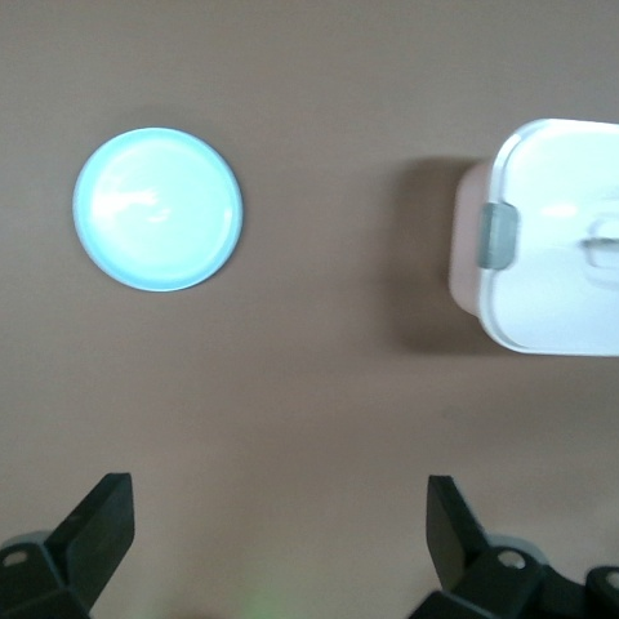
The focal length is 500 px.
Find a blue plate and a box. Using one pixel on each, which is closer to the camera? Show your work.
Blue plate: pixel (159, 210), depth ≈ 58.3 cm
Box: pixel (597, 237), depth ≈ 51.5 cm
Comparison: 51.5 < 58.3
Closer to the camera: box
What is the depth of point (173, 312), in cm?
61.4
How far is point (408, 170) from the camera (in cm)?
63.0
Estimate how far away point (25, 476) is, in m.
0.62
